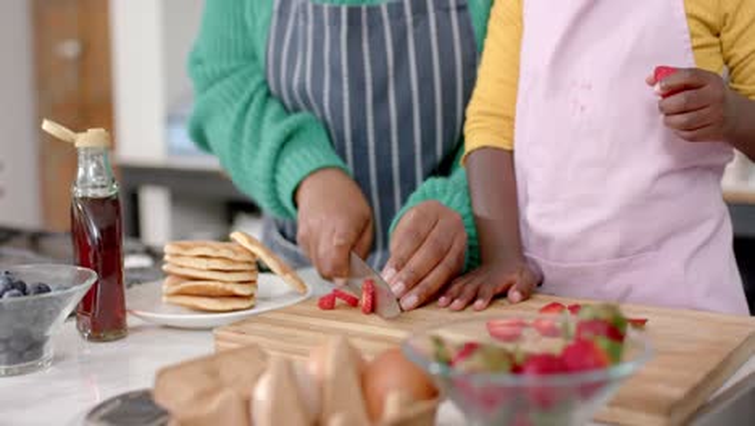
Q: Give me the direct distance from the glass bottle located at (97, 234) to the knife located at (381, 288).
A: roughly 0.9 ft
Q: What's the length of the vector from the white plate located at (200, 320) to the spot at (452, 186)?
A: 1.2 ft
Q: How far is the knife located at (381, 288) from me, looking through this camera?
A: 5.0 ft from the camera.
